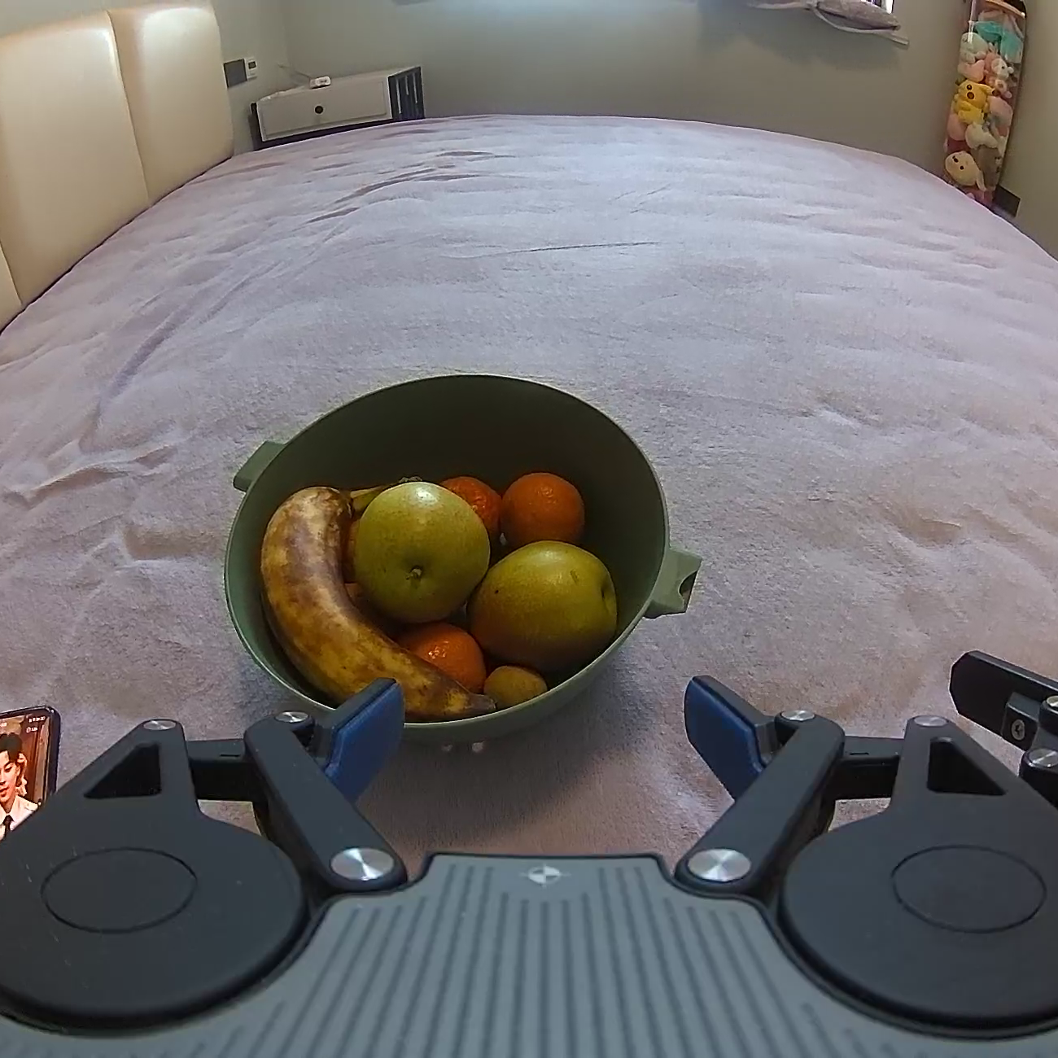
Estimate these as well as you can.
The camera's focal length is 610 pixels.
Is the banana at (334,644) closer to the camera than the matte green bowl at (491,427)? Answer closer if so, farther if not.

Closer

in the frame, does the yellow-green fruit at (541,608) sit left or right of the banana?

Right

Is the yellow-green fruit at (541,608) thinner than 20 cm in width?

Yep

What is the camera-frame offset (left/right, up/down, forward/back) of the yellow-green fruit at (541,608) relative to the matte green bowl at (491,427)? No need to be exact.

3 cm right / 9 cm down / 7 cm back

